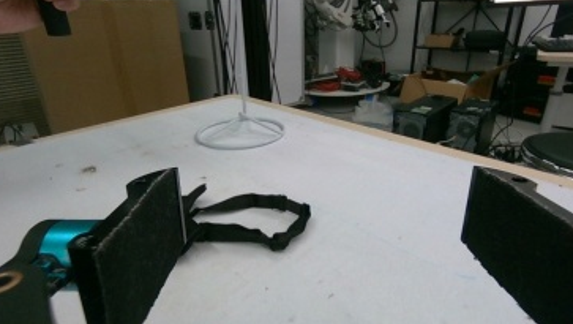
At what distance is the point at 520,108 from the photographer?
239.2cm

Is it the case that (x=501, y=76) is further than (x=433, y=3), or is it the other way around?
(x=433, y=3)

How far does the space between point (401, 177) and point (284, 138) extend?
19.1 cm

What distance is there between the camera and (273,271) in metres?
0.254

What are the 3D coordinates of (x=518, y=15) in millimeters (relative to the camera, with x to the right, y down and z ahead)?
(1708, -1080, 2528)

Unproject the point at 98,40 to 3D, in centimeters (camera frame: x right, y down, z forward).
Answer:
(-95.4, -61.7, 175.4)

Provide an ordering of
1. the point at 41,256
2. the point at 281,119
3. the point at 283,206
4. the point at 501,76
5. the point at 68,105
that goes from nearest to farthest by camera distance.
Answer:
the point at 41,256 < the point at 283,206 < the point at 281,119 < the point at 68,105 < the point at 501,76

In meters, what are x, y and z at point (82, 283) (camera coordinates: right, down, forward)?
(-0.035, 0.021, 0.058)

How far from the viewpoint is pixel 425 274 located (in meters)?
0.244

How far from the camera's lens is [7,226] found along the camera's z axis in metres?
0.323

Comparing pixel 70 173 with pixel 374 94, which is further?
pixel 374 94

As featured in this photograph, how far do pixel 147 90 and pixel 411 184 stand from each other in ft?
6.263

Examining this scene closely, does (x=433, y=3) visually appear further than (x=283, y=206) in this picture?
Yes

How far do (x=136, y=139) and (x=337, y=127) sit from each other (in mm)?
312

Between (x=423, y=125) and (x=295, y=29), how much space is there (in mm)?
1273

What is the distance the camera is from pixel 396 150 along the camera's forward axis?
45.1 cm

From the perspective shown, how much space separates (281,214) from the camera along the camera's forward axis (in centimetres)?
32.3

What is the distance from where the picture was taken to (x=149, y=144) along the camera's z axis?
0.509m

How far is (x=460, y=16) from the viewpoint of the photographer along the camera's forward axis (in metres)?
2.845

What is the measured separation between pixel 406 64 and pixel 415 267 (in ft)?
10.760

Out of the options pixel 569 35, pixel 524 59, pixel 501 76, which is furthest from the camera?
pixel 501 76

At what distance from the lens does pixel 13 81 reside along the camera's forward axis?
2.033 metres

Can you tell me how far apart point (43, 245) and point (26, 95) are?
2.575 meters
